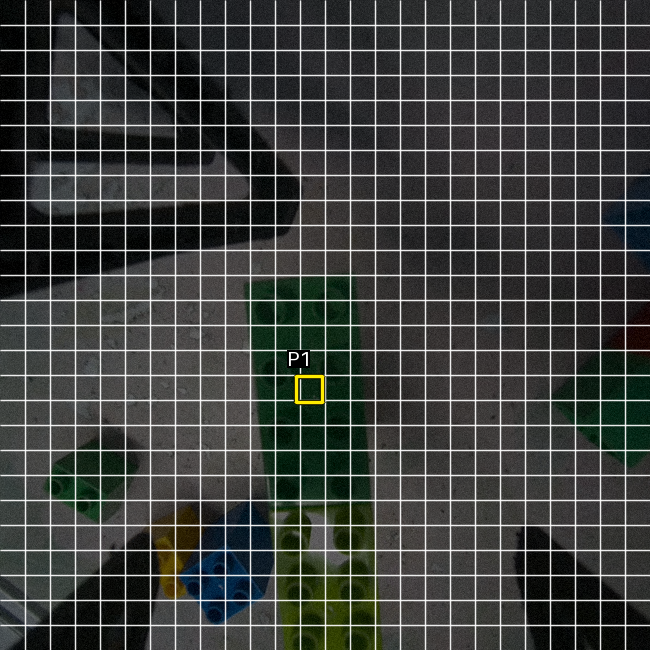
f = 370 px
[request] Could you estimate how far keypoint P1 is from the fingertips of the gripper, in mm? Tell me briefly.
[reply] Straight-line range from the fingertips to keypoint P1: 38 mm.
